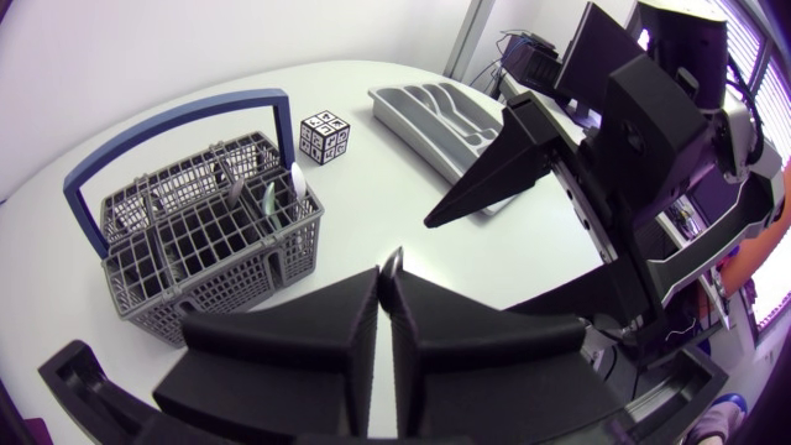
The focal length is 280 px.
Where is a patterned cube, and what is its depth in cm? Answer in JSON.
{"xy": [324, 136], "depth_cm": 42.6}
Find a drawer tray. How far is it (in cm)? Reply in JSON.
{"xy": [451, 111], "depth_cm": 66.8}
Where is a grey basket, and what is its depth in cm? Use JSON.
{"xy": [203, 241], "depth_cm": 20.8}
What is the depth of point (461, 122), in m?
0.66
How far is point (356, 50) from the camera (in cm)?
84.5
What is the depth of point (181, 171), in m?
0.24
